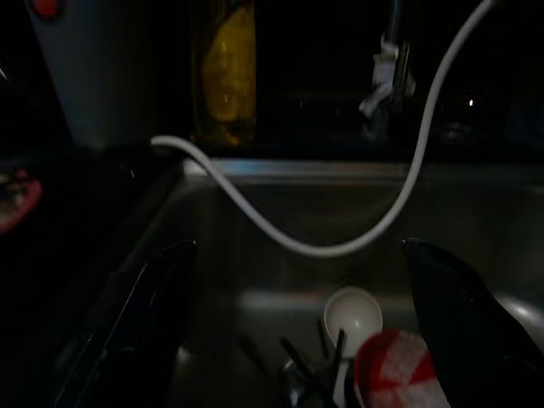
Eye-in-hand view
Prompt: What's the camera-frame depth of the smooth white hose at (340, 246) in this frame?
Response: 42.8 cm

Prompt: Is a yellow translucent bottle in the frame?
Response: yes

